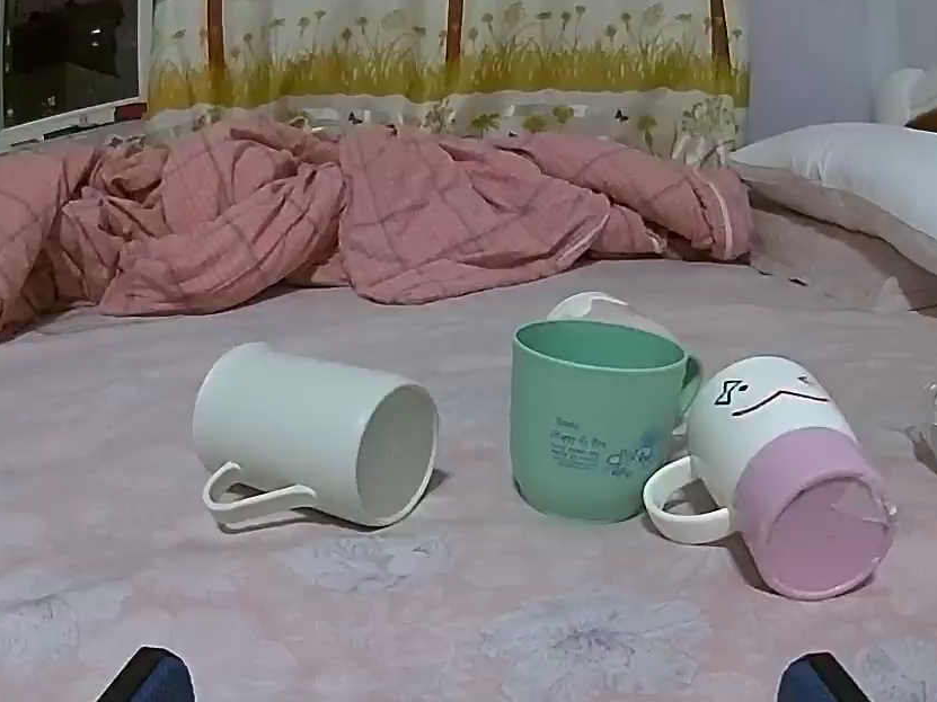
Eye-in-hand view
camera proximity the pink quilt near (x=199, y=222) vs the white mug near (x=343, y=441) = white mug
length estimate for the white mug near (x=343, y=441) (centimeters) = 13
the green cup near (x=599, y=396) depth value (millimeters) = 320
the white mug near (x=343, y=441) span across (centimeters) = 7
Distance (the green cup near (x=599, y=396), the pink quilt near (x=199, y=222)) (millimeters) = 841
